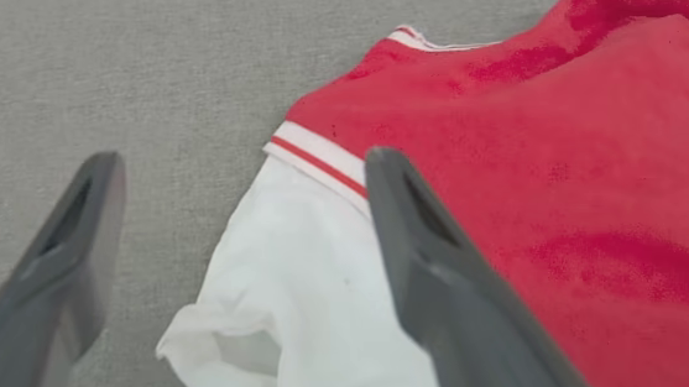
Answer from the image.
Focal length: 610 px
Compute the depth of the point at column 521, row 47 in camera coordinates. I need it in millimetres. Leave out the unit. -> 276
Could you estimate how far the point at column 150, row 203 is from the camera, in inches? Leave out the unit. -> 10.7
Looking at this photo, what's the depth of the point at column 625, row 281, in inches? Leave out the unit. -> 8.1
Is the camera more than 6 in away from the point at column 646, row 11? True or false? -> true
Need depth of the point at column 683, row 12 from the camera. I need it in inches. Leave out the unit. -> 11.3
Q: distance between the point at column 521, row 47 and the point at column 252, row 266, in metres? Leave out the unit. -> 0.151
